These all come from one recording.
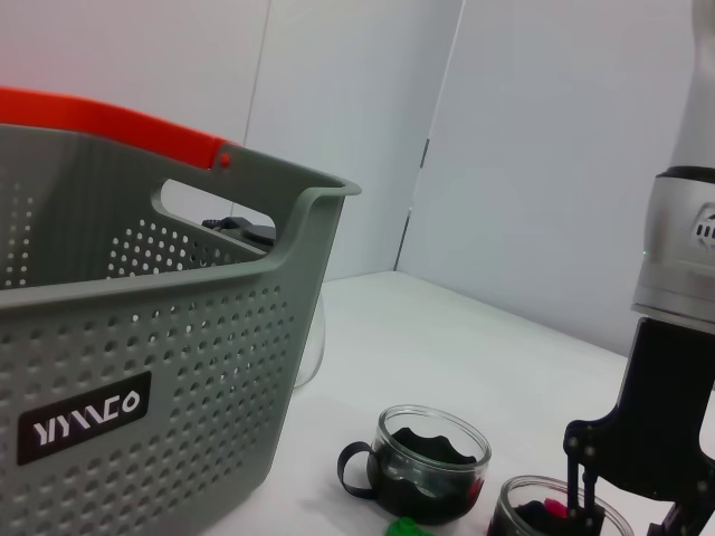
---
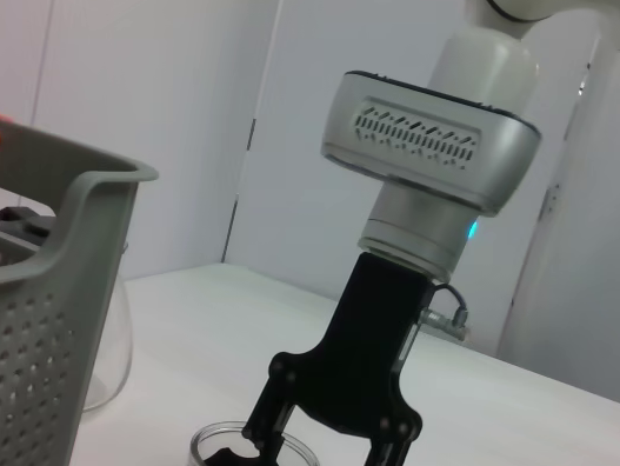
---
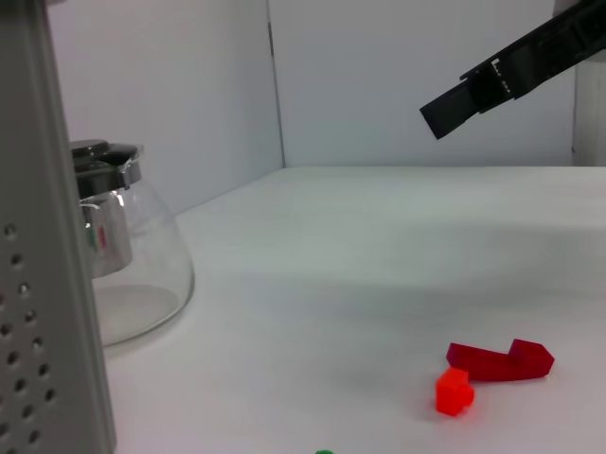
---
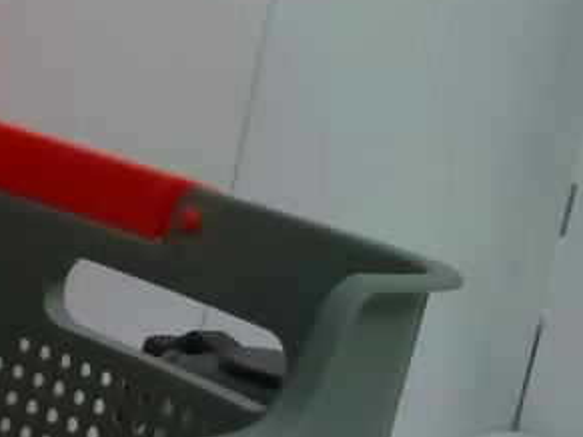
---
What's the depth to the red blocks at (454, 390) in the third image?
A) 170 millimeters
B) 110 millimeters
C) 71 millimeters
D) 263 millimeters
D

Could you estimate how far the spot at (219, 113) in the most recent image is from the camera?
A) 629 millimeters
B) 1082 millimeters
A

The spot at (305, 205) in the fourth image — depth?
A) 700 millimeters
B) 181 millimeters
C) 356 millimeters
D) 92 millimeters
A

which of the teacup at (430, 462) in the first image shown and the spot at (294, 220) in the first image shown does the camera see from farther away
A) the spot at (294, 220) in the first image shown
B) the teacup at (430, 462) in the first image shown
B

